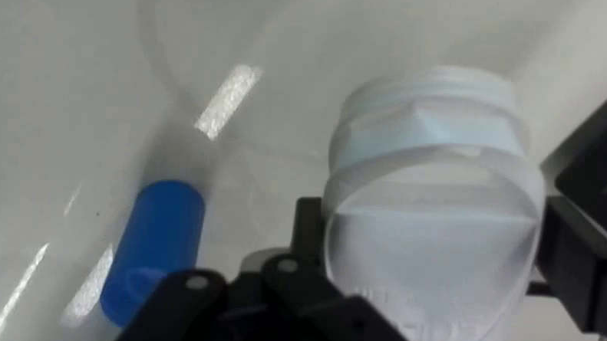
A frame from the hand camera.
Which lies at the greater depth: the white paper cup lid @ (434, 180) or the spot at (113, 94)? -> The spot at (113, 94)
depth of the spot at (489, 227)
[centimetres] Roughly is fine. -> Approx. 15 centimetres
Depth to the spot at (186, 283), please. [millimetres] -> Approx. 114 millimetres
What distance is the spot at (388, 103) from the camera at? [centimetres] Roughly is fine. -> Approx. 15 centimetres
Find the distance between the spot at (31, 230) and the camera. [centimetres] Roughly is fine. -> Approx. 25 centimetres
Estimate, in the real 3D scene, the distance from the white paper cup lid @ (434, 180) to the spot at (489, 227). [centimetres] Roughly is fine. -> Approx. 2 centimetres
